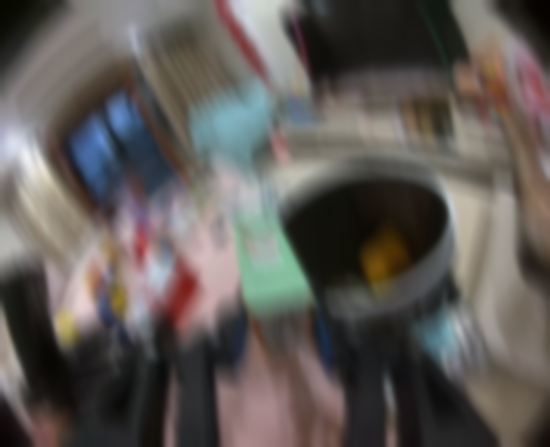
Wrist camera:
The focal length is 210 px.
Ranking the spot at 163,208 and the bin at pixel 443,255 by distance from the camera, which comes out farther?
the spot at 163,208
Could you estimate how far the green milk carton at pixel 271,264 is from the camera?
11.1 centimeters
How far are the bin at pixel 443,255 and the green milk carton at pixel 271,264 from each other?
12.1 centimeters
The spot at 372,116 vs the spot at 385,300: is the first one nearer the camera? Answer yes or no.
no
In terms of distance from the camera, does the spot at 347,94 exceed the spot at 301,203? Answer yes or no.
yes
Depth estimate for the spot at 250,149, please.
181.4 centimeters
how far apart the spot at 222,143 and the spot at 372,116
137.4 centimeters
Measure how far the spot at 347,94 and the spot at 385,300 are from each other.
140.7 centimeters
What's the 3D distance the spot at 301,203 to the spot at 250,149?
173.9 centimeters
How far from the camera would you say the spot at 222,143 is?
183.2 centimeters
